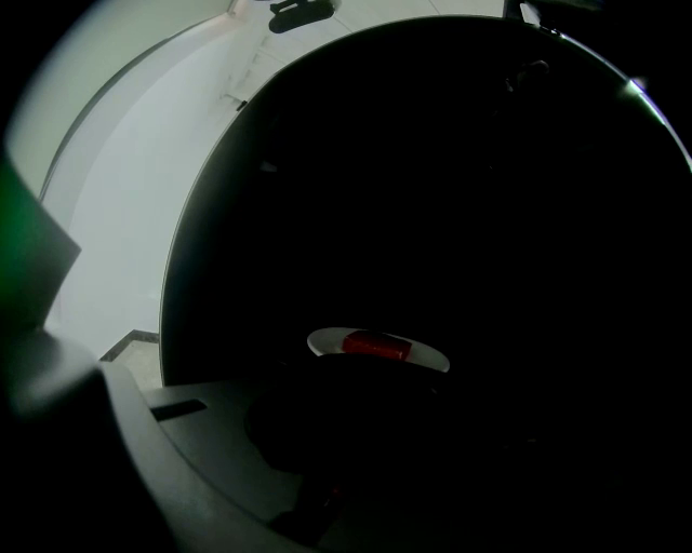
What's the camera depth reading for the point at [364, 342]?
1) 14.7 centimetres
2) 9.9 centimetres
1)
